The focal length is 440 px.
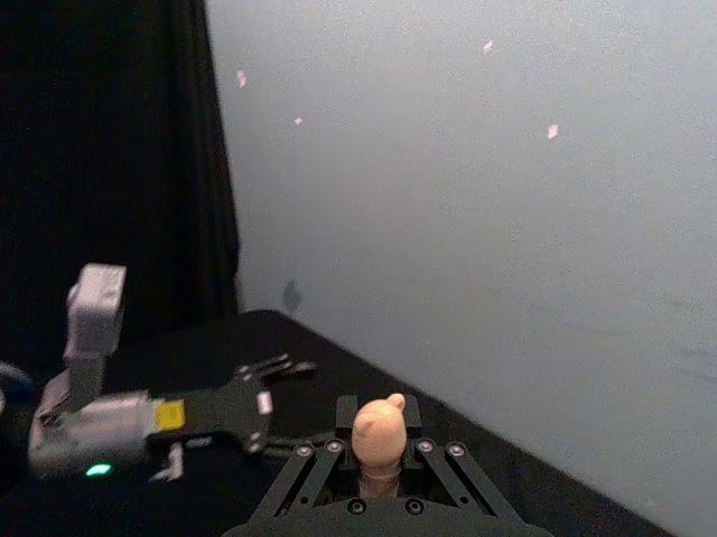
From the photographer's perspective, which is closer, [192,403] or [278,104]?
[192,403]

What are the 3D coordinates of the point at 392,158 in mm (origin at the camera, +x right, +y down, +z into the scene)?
(50, -148, 590)

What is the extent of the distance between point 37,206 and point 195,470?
605 millimetres

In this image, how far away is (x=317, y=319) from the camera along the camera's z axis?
2.661 ft

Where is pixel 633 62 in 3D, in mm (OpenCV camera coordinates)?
(231, -172, 364)

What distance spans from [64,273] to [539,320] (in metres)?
0.843

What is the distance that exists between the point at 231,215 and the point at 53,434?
0.696 meters

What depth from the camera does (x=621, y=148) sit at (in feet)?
1.259

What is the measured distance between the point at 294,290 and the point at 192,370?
9.66 inches

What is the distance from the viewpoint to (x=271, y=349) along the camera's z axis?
0.754 m

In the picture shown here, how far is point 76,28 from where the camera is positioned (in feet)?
2.547

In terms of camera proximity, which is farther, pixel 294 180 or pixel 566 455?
pixel 294 180

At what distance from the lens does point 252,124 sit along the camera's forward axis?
841 millimetres

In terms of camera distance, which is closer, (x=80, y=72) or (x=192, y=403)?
(x=192, y=403)

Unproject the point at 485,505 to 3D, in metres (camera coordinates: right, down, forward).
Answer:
(0.034, 0.062, 0.115)

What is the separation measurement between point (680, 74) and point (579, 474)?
1.316 ft

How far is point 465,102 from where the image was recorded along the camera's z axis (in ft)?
1.611

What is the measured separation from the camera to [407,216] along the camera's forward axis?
1.942 feet

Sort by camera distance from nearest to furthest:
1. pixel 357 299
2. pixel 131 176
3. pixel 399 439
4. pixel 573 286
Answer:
pixel 399 439 < pixel 573 286 < pixel 357 299 < pixel 131 176

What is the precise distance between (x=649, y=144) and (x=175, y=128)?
2.781 feet

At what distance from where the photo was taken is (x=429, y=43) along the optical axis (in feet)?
1.670

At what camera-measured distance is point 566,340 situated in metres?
0.458

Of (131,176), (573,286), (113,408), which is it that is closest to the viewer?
(113,408)
